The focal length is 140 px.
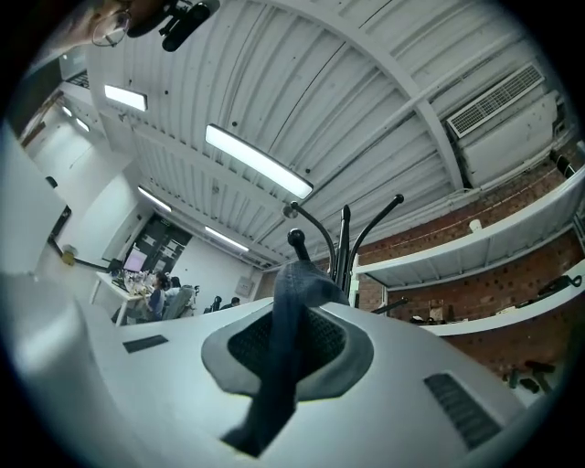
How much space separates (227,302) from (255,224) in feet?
10.511

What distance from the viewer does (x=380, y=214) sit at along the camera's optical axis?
0.293m

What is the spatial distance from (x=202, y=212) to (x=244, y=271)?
102.32 inches

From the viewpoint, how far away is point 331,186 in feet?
5.440

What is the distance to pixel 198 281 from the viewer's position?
158.07 inches

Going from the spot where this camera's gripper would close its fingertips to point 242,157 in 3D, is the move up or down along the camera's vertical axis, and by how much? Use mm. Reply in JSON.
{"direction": "up", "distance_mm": 762}

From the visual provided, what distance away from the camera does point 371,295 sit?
1.379 meters

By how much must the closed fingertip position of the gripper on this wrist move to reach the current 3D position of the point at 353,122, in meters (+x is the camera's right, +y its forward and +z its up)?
(0.549, 0.884, 1.037)

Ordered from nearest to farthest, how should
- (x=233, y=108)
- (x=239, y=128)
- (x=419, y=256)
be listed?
(x=419, y=256)
(x=233, y=108)
(x=239, y=128)

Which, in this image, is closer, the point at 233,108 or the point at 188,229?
the point at 233,108

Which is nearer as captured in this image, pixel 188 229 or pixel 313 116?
pixel 313 116

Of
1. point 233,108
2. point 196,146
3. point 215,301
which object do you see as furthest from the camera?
point 215,301

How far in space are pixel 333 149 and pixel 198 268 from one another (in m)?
5.122

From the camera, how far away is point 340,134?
1123 mm

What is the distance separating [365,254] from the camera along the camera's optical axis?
1769mm

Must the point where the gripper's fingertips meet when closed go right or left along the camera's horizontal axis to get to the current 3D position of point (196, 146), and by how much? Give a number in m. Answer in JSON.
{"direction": "left", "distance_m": 1.413}

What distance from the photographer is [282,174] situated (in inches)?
49.12

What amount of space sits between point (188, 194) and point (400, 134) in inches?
150.26

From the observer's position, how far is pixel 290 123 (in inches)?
45.56

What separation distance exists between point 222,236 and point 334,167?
2876mm

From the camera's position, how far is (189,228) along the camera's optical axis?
4137mm

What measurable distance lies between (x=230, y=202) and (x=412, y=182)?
289.1 centimetres

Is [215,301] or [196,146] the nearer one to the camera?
[196,146]

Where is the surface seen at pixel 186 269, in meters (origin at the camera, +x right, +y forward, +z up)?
(-3.656, 3.945, -1.295)

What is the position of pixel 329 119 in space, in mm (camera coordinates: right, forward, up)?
(333, 1034, 1024)

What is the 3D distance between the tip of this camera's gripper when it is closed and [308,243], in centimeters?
291.4

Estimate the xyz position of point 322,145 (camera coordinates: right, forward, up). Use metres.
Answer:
(0.300, 1.269, 0.880)
